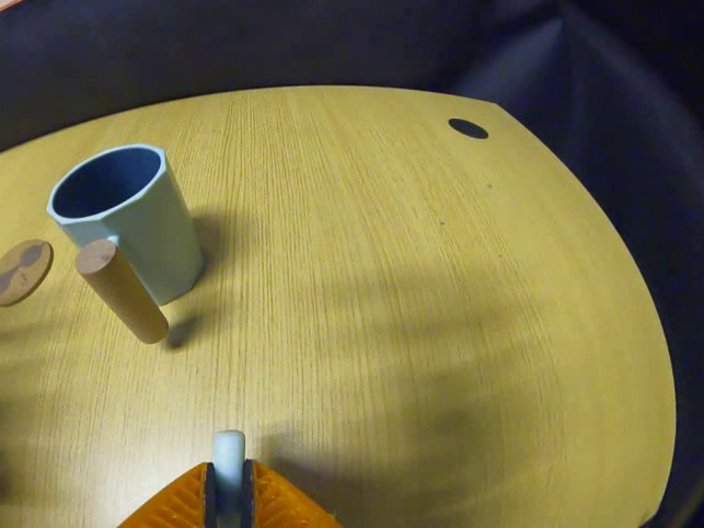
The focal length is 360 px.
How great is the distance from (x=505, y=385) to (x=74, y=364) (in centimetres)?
28.2

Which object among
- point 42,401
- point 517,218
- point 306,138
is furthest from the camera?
point 306,138

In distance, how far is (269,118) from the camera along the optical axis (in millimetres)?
382

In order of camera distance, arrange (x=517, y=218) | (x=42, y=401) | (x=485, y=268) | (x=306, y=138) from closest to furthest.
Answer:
(x=42, y=401) → (x=485, y=268) → (x=517, y=218) → (x=306, y=138)

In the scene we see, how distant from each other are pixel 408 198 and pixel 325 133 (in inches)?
5.38

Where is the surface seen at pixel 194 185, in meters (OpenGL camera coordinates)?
(-0.135, 0.085, -0.290)

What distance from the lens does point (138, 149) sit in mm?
181

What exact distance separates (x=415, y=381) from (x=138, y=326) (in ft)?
0.518

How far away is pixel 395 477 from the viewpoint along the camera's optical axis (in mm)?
155

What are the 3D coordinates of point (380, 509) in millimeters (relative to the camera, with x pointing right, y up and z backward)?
(28, -138, -142)

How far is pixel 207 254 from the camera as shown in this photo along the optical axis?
23.8 centimetres

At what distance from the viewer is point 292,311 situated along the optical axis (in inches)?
8.42

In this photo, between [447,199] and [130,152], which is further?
[447,199]

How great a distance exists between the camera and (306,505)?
9.1 cm

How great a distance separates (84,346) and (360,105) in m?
0.430

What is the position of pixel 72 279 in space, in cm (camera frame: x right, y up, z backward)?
(-21.4, -0.6, -21.1)

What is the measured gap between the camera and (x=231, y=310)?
20.9 centimetres

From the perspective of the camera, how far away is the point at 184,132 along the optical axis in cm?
36.2

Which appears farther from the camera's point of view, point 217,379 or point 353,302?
point 353,302

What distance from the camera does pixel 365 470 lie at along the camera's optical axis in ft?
0.511

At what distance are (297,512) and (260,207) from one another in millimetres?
243

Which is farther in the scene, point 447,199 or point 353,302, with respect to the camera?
point 447,199

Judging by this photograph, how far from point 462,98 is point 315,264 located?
45.9 centimetres
